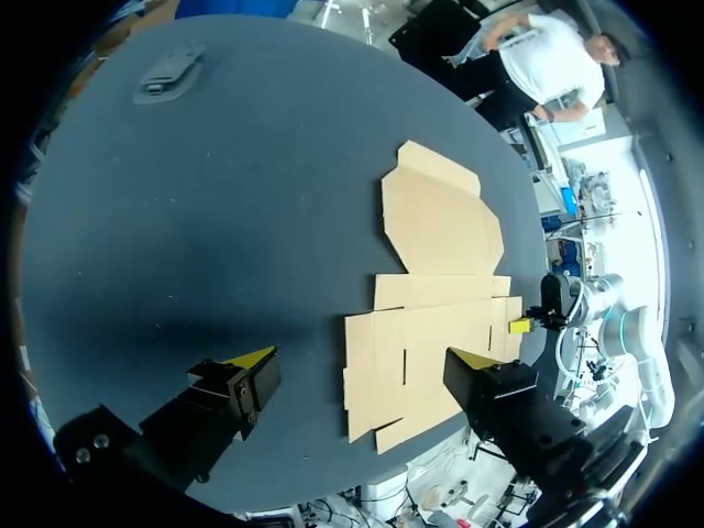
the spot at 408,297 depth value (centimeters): 25.8
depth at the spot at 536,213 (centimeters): 59.7
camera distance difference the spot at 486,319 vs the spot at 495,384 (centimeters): 28.7
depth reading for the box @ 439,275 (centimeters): 28.9
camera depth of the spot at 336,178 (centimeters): 22.4
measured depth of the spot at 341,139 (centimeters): 23.1
